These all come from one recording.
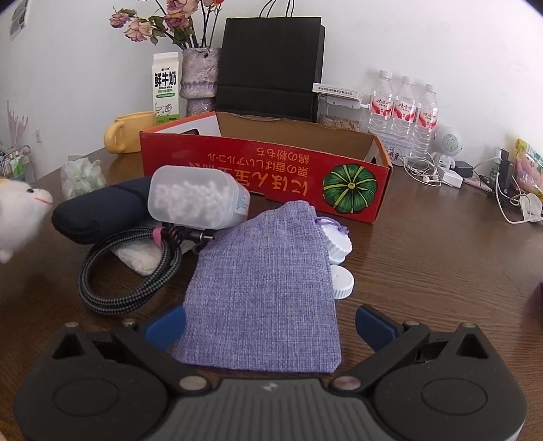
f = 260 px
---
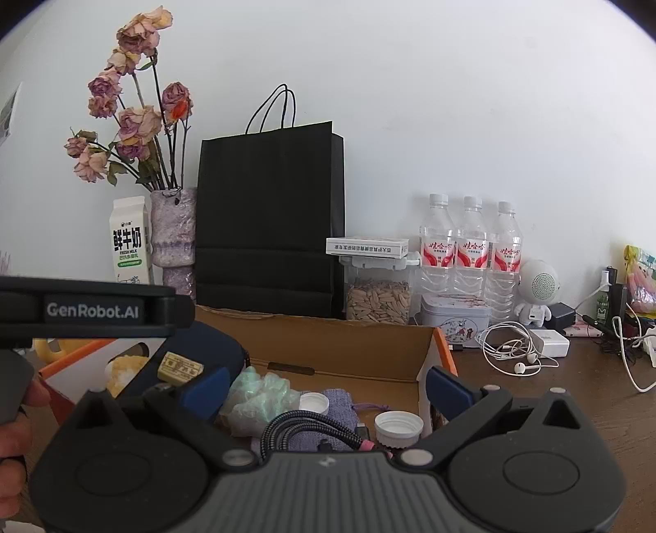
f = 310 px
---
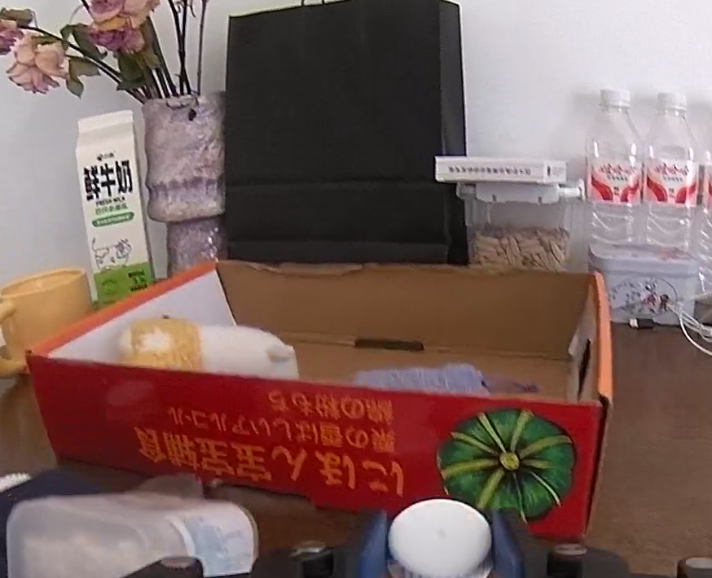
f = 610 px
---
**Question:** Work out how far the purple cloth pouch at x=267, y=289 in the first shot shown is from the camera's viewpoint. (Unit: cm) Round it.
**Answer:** 16 centimetres

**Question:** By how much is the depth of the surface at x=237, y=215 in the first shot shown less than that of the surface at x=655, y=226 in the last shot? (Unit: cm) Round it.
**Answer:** 37 centimetres

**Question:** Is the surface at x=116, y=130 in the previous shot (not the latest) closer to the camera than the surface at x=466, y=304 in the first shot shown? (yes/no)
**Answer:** no

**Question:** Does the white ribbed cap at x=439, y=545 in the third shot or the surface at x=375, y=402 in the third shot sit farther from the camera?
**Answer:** the surface at x=375, y=402 in the third shot

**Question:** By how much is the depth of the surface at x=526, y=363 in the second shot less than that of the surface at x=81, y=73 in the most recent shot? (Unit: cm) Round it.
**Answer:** 29 centimetres

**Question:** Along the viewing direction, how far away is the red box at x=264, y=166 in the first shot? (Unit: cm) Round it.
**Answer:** 29 centimetres

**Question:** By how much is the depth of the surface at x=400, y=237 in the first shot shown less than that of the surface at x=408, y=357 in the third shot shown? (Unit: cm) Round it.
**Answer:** 20 centimetres

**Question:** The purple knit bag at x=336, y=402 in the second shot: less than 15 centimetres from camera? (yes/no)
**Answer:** no

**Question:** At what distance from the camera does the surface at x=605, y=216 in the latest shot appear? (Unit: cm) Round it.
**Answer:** 59 centimetres

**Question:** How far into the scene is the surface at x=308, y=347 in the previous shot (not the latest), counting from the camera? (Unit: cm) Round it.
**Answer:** 35 centimetres

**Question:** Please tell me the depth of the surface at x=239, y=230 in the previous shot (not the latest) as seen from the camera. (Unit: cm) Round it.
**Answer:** 49 centimetres

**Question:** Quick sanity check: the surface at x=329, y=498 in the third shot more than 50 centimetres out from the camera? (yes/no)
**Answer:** no

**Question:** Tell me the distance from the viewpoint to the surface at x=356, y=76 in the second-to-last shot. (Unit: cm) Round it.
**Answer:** 47 centimetres

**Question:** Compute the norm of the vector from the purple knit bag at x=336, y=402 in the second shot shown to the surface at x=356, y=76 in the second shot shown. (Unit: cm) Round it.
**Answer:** 56 centimetres

